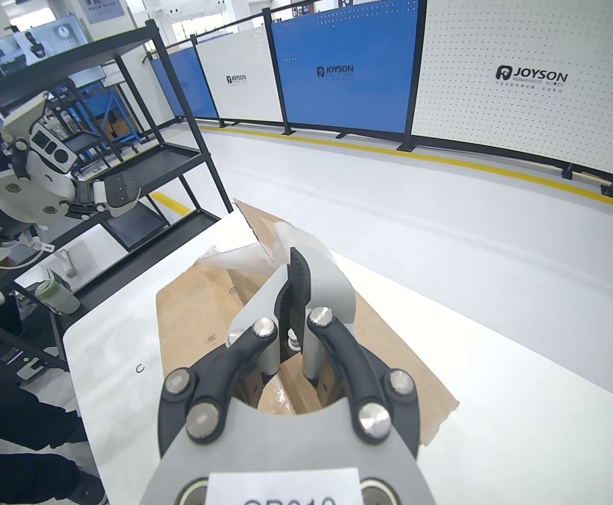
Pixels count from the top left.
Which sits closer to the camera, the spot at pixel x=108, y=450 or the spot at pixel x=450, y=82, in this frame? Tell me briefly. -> Should be the spot at pixel x=108, y=450.
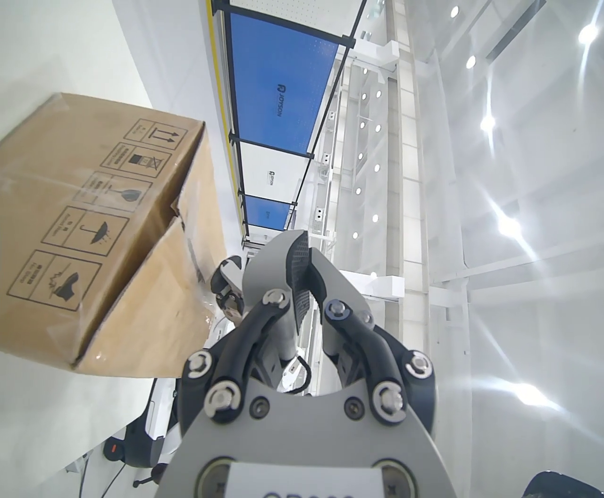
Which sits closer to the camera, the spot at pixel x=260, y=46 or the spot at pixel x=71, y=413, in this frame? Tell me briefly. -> Should be the spot at pixel x=71, y=413.
